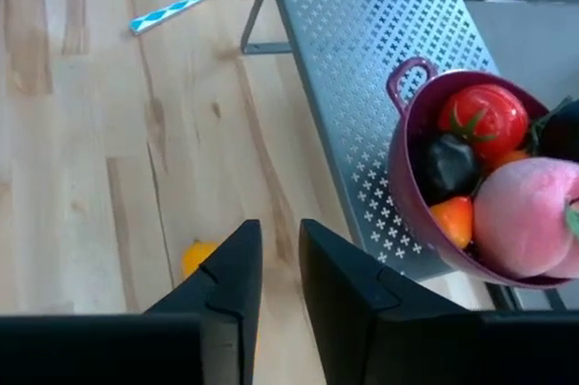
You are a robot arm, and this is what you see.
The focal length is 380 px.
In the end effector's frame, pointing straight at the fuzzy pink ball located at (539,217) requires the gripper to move down.
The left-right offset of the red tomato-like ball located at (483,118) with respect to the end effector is 143 millimetres right.
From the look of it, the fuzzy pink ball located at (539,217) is 199 millimetres from the camera.
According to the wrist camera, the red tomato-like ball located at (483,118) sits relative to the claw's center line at 4 millimetres up.
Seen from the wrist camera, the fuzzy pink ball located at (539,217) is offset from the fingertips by 142 millimetres right.
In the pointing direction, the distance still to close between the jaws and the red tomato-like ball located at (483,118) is 150 millimetres.
